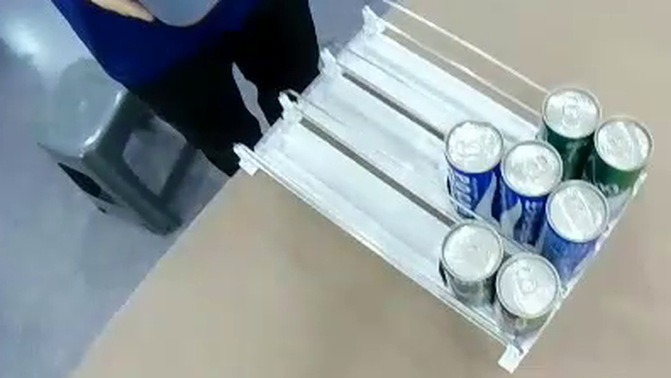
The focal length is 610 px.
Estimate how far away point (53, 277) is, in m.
1.63
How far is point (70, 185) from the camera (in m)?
1.74
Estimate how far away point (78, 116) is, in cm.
132.9
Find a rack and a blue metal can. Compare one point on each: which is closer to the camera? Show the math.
Rack: at (354, 144), depth ≈ 67.9 cm
Blue metal can: at (576, 211), depth ≈ 48.3 cm
Depths: 48.3 < 67.9
Closer to the camera: blue metal can
